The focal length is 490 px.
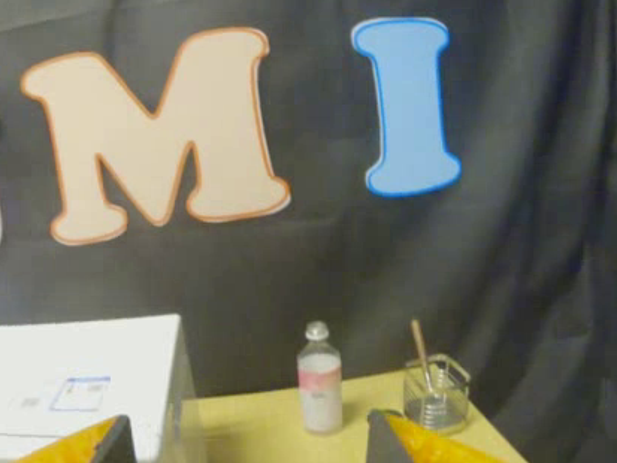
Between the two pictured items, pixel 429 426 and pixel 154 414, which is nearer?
pixel 154 414

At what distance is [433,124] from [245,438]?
1.987 feet

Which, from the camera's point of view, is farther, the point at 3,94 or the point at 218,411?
the point at 218,411

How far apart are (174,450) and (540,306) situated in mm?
727

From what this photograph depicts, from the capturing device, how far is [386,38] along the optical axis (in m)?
0.658

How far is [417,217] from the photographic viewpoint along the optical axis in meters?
0.748

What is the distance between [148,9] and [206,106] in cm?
19.3

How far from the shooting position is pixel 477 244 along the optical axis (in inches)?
29.91

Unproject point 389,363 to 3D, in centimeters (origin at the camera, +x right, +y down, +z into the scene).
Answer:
(14.5, 25.9, 80.0)

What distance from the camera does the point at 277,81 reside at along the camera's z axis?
0.656 metres

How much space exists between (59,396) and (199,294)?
370 millimetres

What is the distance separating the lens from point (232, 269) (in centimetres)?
72.0

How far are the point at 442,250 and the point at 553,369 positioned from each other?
1.337 feet

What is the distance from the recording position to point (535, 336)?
0.844 metres

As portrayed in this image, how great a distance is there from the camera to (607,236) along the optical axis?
0.781 metres

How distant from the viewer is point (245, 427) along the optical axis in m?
0.678

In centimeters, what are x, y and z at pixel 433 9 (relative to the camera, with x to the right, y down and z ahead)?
(20.7, -38.8, 66.0)

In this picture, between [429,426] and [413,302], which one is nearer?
[429,426]

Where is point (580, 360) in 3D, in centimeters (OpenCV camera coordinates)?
(56.1, 29.3, 83.0)

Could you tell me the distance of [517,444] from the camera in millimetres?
878

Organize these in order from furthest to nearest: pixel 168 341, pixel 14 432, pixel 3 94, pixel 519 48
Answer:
1. pixel 519 48
2. pixel 3 94
3. pixel 168 341
4. pixel 14 432

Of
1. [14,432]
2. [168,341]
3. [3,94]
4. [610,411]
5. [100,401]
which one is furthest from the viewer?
[610,411]

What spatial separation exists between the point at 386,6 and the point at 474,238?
17.12 inches
